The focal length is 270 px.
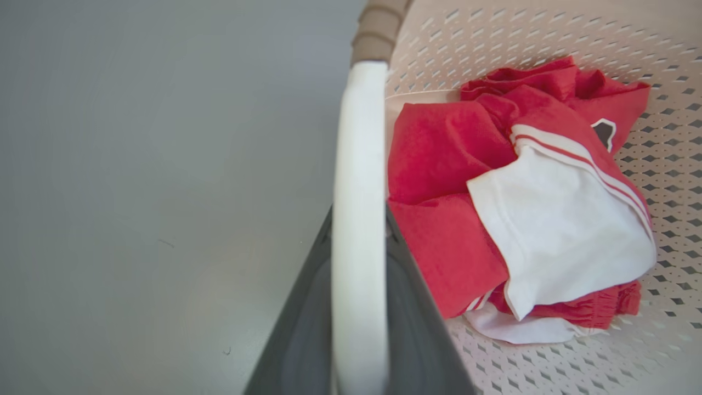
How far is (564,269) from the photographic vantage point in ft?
0.501

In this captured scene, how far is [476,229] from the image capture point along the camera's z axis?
0.142 m

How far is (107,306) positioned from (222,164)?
0.462 feet

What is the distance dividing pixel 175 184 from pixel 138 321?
0.109 m

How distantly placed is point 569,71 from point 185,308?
0.314 meters

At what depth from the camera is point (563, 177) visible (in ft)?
0.475

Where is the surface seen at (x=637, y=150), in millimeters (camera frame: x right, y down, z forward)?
(223, -30, 196)

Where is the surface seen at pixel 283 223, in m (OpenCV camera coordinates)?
(-0.053, 0.028, 0.217)

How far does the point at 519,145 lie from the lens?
5.61 inches

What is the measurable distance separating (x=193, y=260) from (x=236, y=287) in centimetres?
3.9

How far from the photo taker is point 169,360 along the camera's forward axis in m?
0.201

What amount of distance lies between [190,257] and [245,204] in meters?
0.058

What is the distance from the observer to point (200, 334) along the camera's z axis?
20.4cm

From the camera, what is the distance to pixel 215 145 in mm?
215

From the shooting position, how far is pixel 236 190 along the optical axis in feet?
0.701

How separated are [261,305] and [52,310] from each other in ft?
0.532

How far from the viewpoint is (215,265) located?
0.682ft

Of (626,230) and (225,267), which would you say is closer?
(626,230)

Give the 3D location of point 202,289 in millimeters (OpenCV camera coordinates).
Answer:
(-114, 78, 206)

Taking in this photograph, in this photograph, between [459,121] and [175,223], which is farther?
[175,223]
